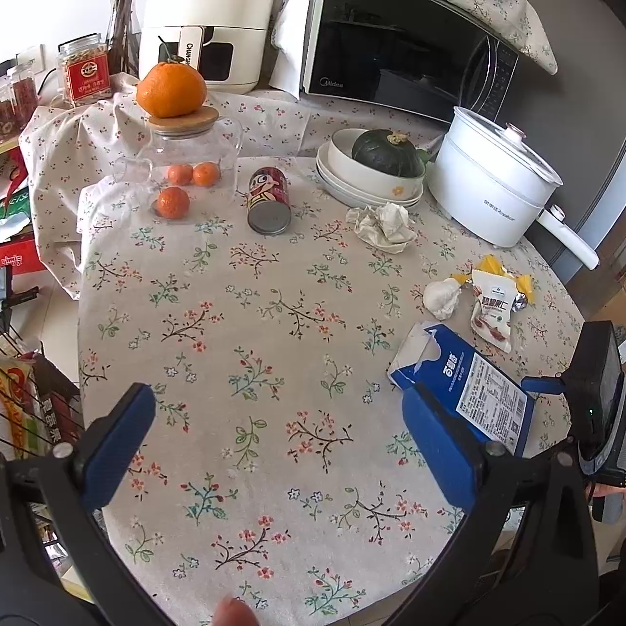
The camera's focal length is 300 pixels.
**Question:** depth from camera for the red can at (270, 214)
**Answer:** Somewhere near 12.9 inches.

**Question:** Set the gripper width for the red can at (270, 214): how wide is it?
**Answer:** Roughly 1.9 inches.

**Question:** Camera distance of the white electric pot at (495, 185)?
**Answer:** About 13.0 inches.

**Question:** How far does the camera sit from the green squash at (382, 150)?
**Answer:** Estimated at 13.3 inches.

